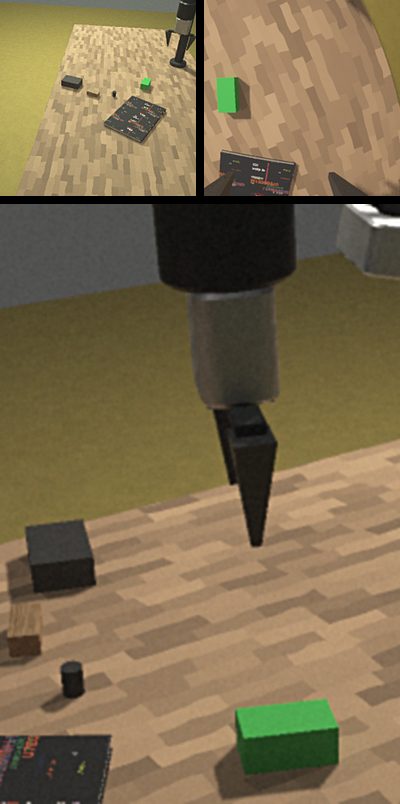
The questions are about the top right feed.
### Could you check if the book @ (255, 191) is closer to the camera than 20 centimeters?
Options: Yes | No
No

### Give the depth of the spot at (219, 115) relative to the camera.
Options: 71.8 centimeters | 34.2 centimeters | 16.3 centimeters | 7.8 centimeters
34.2 centimeters

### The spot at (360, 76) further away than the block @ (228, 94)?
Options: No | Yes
Yes

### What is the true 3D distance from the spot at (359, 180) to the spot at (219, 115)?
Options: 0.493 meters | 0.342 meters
0.342 meters

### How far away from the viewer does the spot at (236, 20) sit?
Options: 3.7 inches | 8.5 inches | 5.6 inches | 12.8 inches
12.8 inches

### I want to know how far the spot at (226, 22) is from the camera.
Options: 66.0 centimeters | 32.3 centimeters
32.3 centimeters

